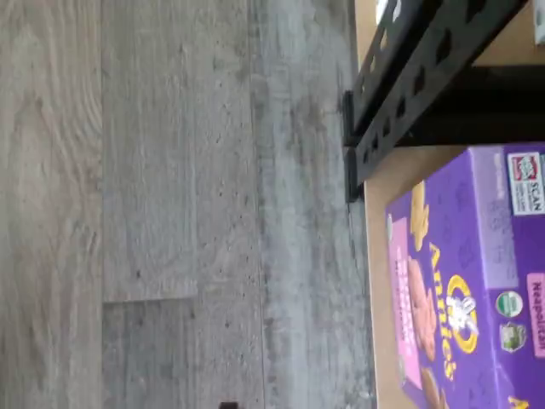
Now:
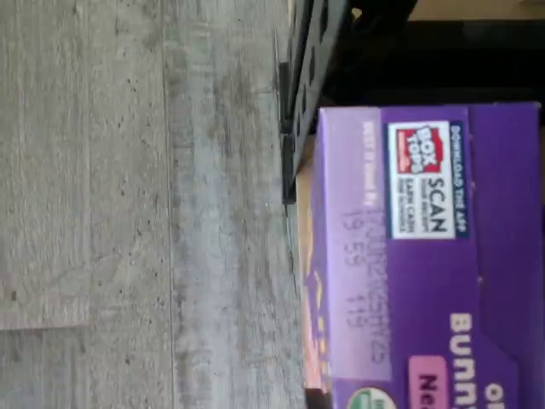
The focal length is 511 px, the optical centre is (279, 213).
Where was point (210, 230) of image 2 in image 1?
[289, 223]
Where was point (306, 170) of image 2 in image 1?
[372, 176]
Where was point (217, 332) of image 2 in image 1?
[296, 304]
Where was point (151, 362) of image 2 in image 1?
[245, 326]
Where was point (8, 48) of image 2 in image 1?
[129, 81]
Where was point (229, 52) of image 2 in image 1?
[302, 82]
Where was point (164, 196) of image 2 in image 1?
[253, 197]
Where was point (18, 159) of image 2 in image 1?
[140, 168]
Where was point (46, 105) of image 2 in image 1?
[160, 125]
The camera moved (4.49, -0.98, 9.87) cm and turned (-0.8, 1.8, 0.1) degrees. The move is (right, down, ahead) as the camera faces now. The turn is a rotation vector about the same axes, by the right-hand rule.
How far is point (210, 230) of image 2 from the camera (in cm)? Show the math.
Same point in image 1: (289, 223)
Lens distortion: small
With the camera's turn undone = (289, 223) rotated by (0.8, -1.8, -0.1) degrees = (273, 216)
Parallax in x = 273 − 210 = 63 px
Pixels from centre = 273 − 279 = -6 px
Depth = (focal length × move right − pixels from centre × move ahead) / parallax = (511 × 4.49 − (-6) × 9.87) / 63 = (2294.39 − (-59.22)) / 63 = 2353.61 / 63 = 37.4 cm
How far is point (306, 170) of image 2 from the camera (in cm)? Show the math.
Same point in image 1: (372, 176)
Lens distortion: small
With the camera's turn undone = (372, 176) rotated by (0.8, -1.8, -0.1) degrees = (356, 169)
Parallax in x = 356 − 306 = 50 px
Pixels from centre = 356 − 279 = 77 px
Depth = (focal length × move right − pixels from centre × move ahead) / parallax = (511 × 4.49 − 77 × 9.87) / 50 = (2294.39 − 759.99) / 50 = 1534.4 / 50 = 30.7 cm
